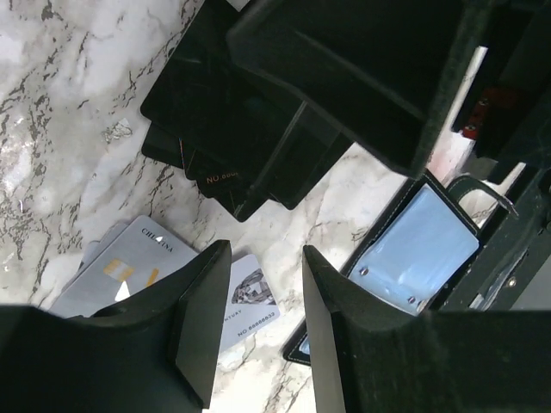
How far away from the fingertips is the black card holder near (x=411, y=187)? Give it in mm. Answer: 120
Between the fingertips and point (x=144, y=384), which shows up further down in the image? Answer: point (x=144, y=384)
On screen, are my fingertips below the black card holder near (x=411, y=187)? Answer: yes
